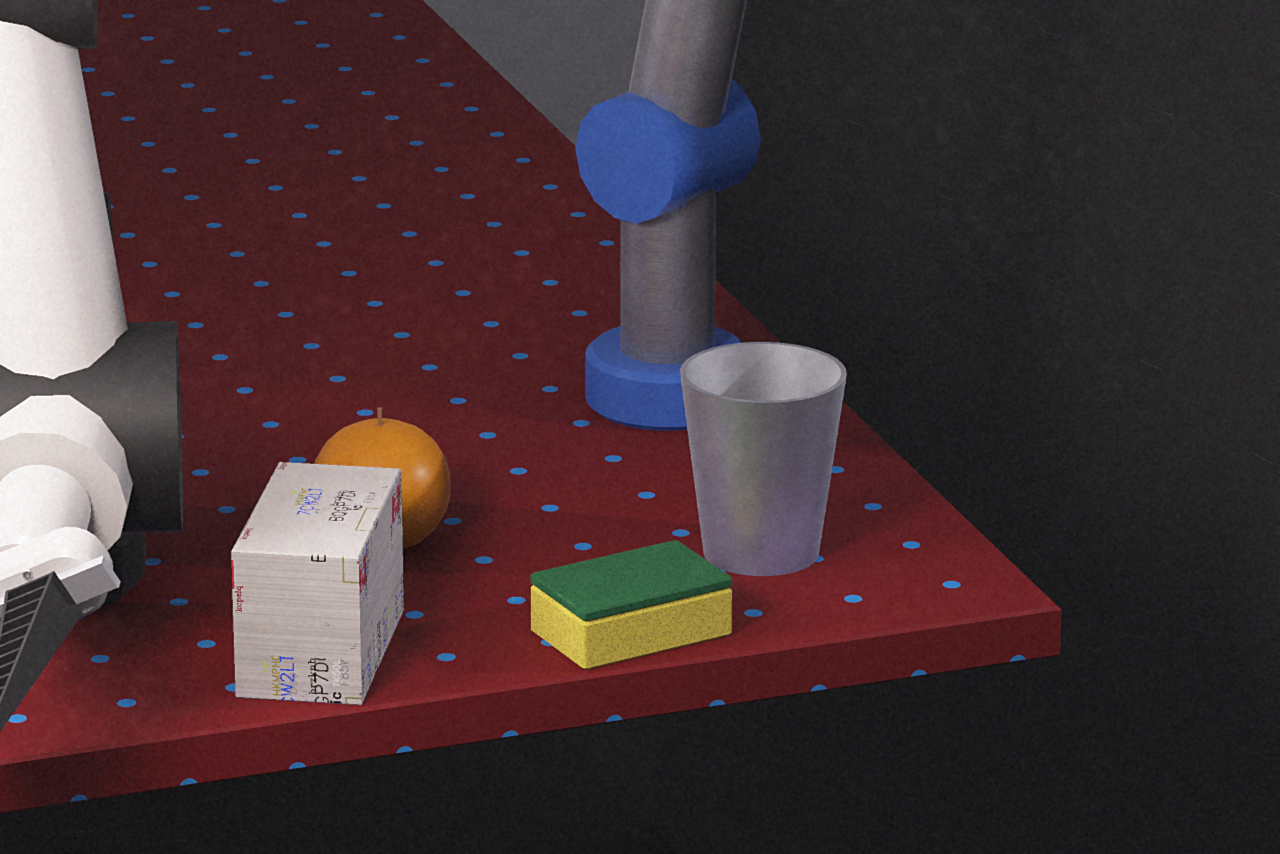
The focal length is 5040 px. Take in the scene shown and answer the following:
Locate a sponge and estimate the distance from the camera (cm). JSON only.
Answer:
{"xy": [631, 604], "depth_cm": 260.7}

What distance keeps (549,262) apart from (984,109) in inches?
19.75

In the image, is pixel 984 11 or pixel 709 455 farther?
pixel 984 11

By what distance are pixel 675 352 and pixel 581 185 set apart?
418mm

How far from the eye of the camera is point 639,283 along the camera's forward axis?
290.3cm

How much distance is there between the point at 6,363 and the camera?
2522 millimetres

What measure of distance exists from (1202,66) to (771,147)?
820 mm

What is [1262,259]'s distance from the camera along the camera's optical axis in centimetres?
315.7

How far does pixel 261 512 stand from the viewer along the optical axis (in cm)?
259.1

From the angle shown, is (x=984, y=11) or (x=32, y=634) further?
(x=984, y=11)

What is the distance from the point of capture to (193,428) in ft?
9.57

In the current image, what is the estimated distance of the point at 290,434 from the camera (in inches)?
114.48

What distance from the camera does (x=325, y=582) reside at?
8.349 ft

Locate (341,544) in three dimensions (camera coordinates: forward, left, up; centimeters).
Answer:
(255.2, 15.1, -5.9)

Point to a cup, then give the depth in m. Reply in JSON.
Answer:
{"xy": [762, 451], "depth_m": 2.683}

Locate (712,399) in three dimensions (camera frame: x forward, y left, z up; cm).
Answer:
(267.9, -3.9, 1.5)

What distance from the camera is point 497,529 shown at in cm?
278.0

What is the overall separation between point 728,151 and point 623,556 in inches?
12.60

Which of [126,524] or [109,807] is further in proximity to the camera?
[109,807]
